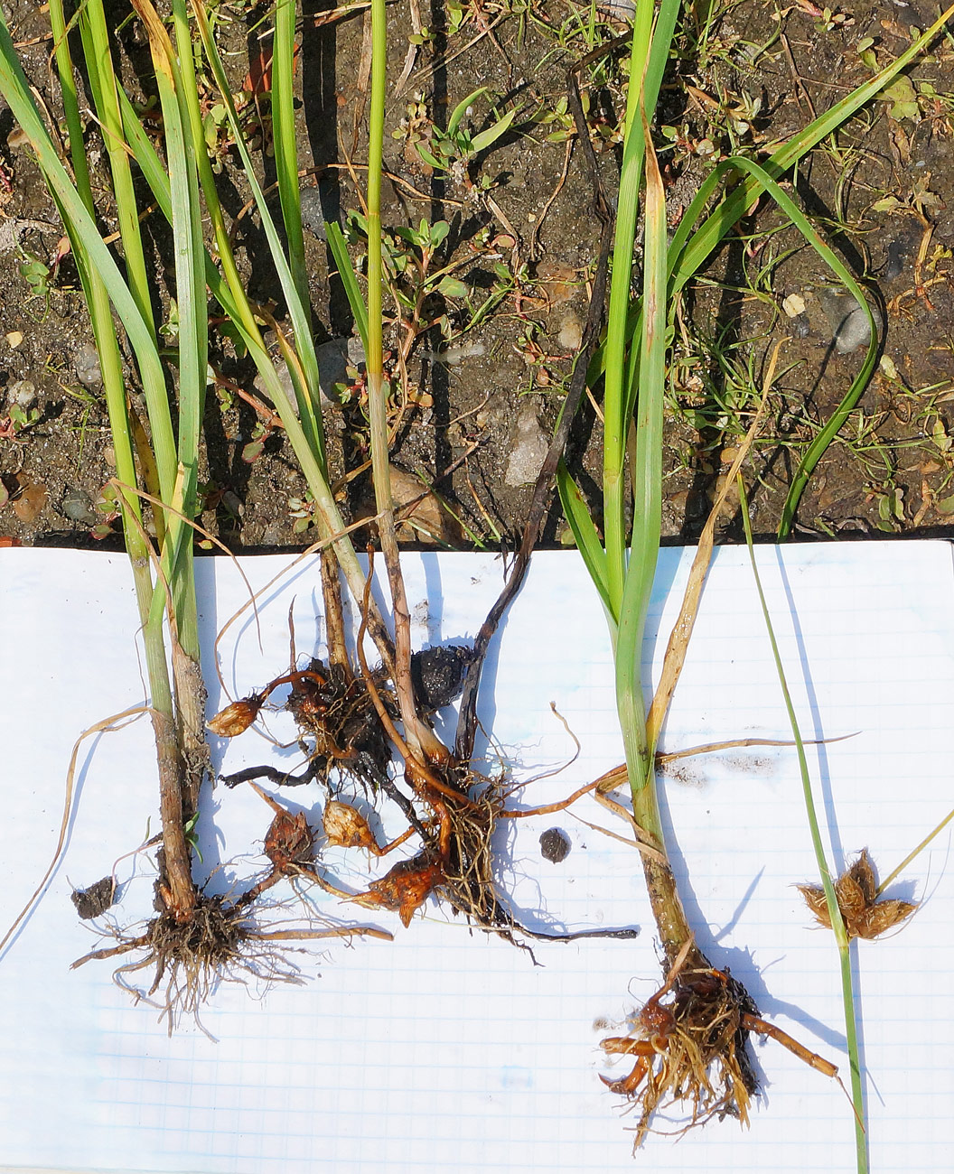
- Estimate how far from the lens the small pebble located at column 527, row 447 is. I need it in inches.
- The depth is 13 inches.
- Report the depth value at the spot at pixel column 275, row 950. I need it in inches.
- 12 inches or so.
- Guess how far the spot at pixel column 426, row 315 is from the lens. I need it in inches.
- Estimated at 13 inches.
